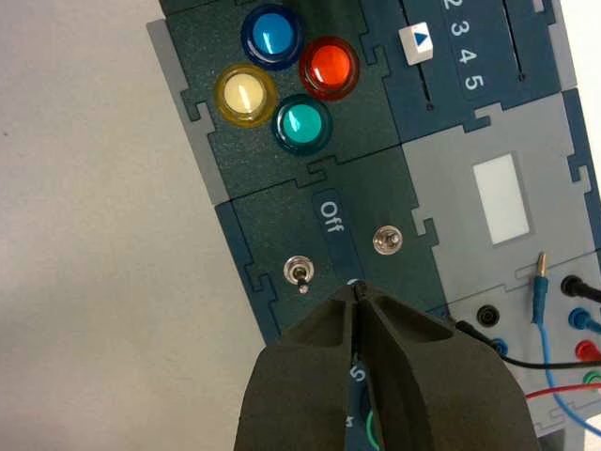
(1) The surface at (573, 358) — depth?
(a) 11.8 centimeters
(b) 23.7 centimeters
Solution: b
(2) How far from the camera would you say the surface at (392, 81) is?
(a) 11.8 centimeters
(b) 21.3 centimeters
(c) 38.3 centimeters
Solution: b
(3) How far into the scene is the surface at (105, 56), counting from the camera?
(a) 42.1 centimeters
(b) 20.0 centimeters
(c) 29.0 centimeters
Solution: c
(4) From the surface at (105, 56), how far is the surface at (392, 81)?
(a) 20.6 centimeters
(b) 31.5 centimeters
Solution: a
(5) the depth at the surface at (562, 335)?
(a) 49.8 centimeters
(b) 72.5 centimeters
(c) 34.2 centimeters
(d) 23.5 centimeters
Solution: d
